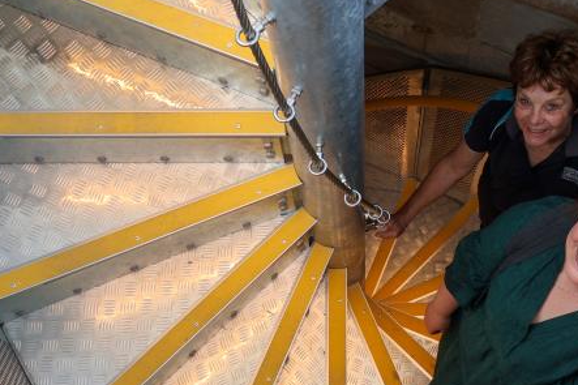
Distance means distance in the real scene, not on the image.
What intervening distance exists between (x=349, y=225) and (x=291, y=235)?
0.94 feet

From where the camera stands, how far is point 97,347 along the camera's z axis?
10.7 ft

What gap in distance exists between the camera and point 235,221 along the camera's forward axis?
11.3 feet

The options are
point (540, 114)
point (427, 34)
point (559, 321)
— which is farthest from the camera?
point (427, 34)

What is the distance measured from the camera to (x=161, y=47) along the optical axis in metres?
3.19

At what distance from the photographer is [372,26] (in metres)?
4.69

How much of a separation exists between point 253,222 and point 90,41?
1.03 m

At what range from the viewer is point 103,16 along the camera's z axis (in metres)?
3.08

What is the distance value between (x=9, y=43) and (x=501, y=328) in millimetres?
2334

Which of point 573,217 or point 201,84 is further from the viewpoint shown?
point 201,84

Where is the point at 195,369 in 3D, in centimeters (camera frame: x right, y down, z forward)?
(-41, 78, 343)

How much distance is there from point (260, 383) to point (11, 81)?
1668 mm

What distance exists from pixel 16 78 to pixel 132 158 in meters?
0.59

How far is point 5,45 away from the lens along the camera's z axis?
3.41m

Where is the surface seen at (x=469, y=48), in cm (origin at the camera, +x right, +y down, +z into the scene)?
(103, -82, 448)

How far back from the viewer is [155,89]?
10.9 feet

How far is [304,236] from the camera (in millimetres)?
3588

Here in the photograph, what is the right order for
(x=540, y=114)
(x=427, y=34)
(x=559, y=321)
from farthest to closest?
(x=427, y=34) → (x=540, y=114) → (x=559, y=321)

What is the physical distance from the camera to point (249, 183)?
3281 millimetres

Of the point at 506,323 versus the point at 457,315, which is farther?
the point at 457,315

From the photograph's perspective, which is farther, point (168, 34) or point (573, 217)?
point (168, 34)

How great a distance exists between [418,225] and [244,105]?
91.6 inches

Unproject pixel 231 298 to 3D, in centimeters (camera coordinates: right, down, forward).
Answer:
(-24, 44, 328)
